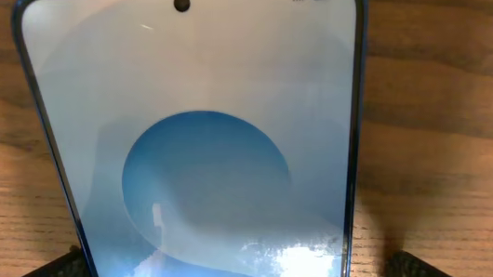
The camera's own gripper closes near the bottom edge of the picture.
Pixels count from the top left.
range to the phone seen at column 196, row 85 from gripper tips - 2 inches
